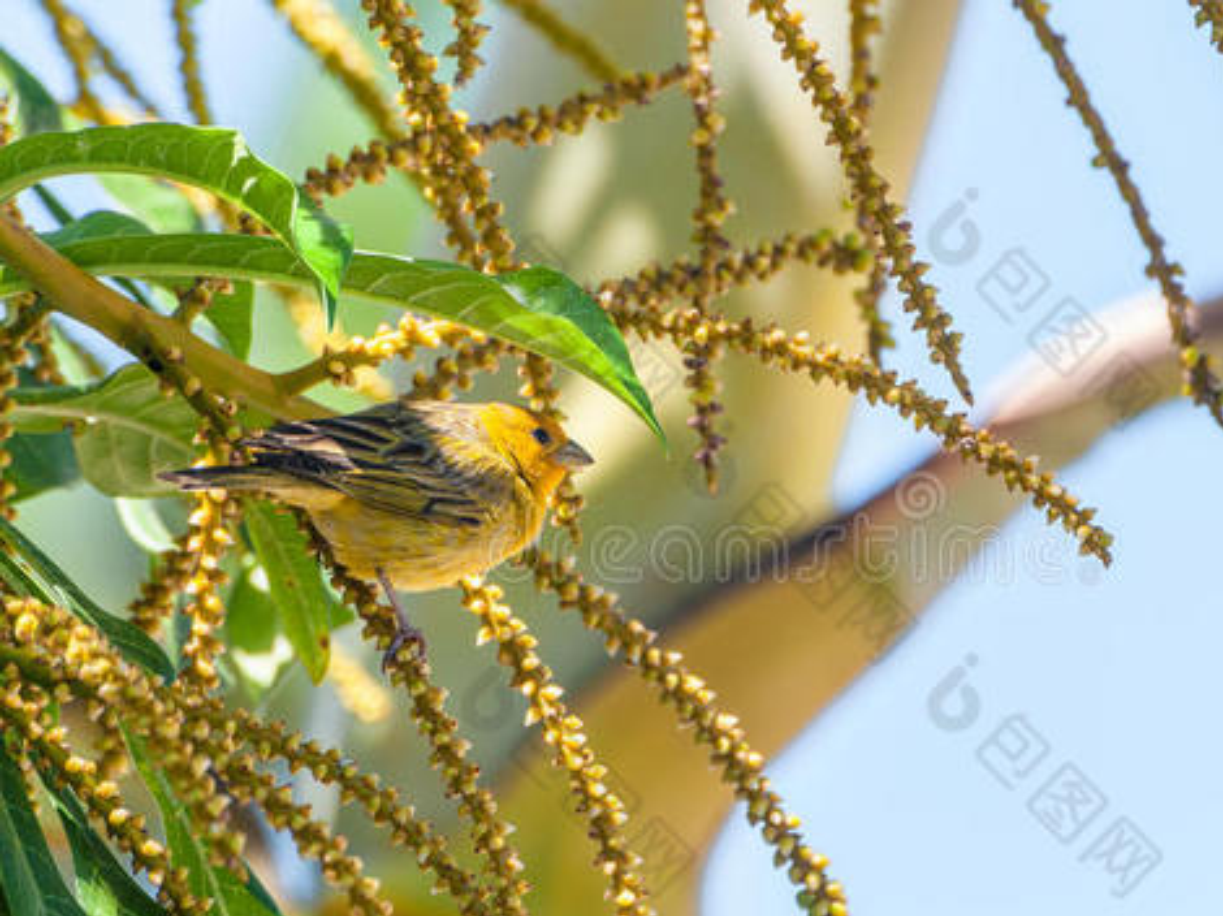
Camera distance of the green leaf near <222, 886>? No need to be exact. Use a full sentence.
From where the picture was taken, the green leaf near <222, 886> is about 594 millimetres away.
